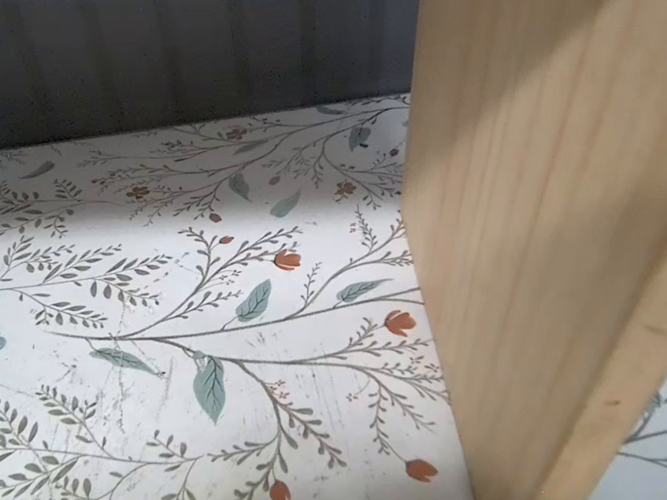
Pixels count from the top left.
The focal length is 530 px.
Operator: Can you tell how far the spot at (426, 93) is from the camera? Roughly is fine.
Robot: 26cm
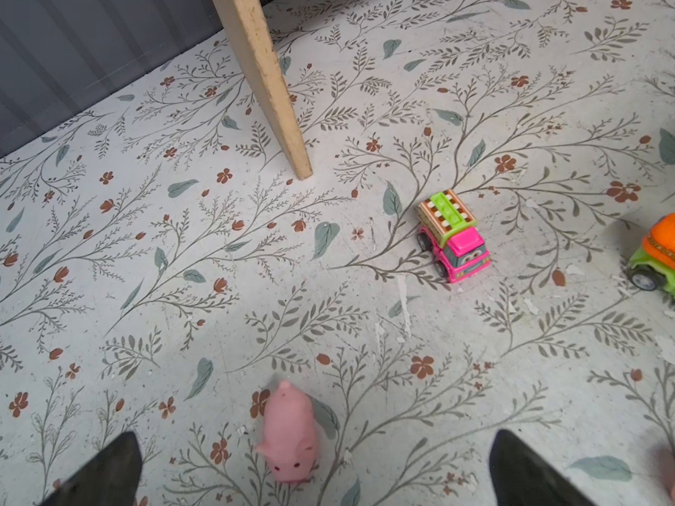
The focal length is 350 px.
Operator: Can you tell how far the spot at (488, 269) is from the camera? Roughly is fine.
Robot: 24cm
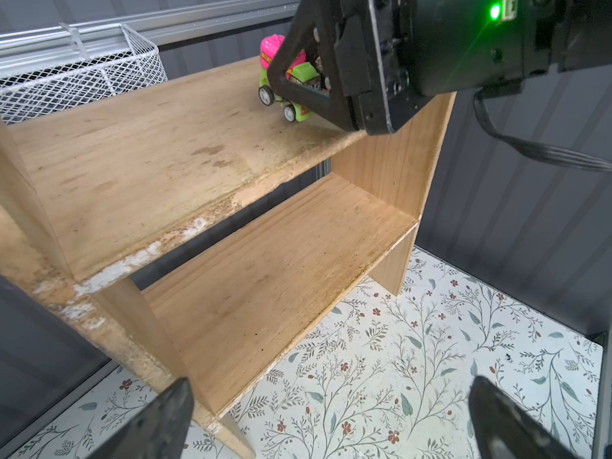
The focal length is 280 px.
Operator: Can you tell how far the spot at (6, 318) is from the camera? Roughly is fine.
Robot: 43cm
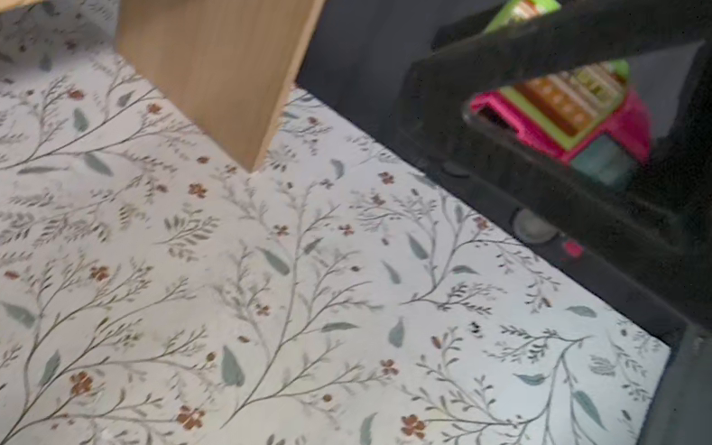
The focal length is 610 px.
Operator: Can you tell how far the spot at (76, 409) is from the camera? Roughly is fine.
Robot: 34cm
